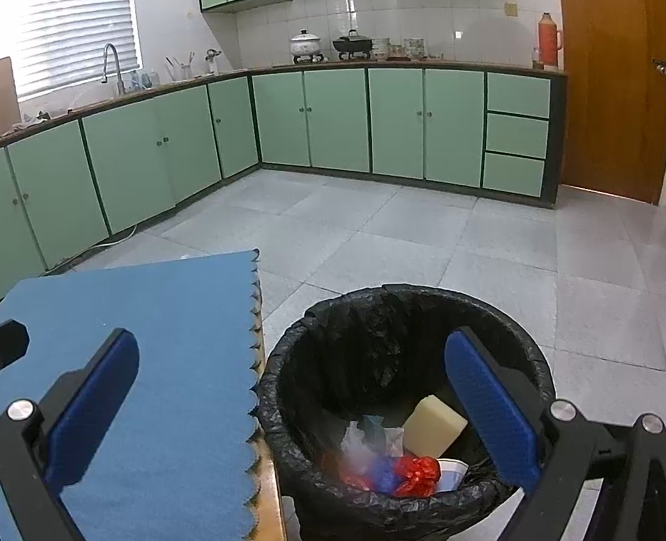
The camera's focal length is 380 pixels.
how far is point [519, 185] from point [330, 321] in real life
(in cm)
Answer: 180.8 centimetres
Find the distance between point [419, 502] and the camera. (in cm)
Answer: 26.7 centimetres
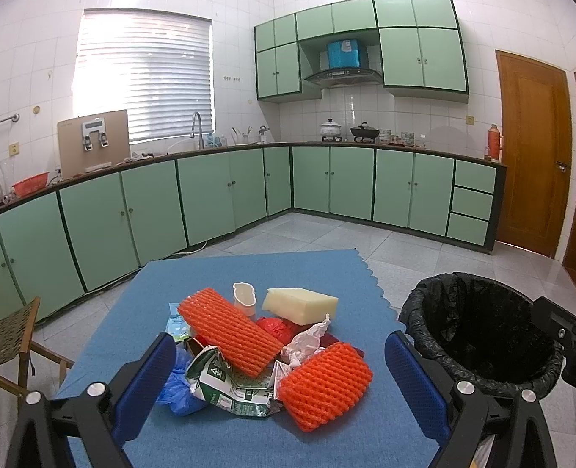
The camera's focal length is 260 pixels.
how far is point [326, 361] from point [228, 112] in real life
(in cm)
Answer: 274.0 centimetres
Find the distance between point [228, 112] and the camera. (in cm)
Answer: 249.7 centimetres
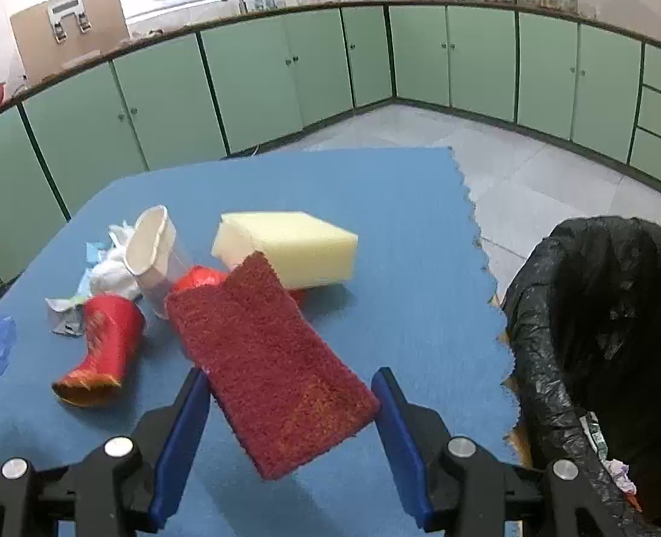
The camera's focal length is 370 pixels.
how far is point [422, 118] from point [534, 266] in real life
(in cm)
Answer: 211.5 centimetres
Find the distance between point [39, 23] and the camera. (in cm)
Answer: 97.2 centimetres
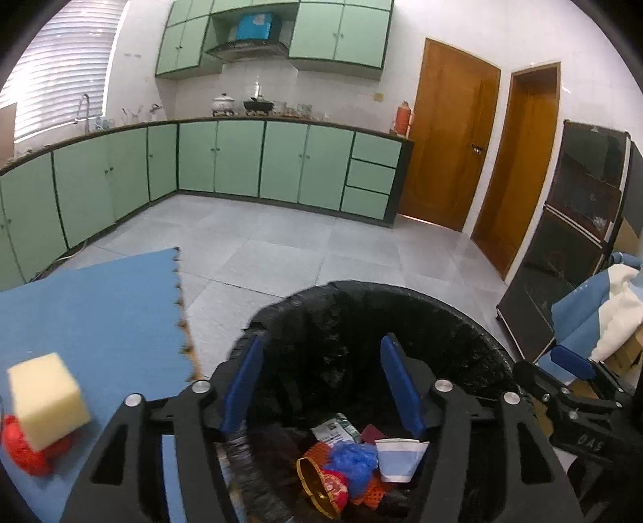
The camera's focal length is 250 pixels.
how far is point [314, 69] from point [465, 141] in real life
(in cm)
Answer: 158.0 centimetres
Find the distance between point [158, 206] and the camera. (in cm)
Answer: 177.7 centimetres
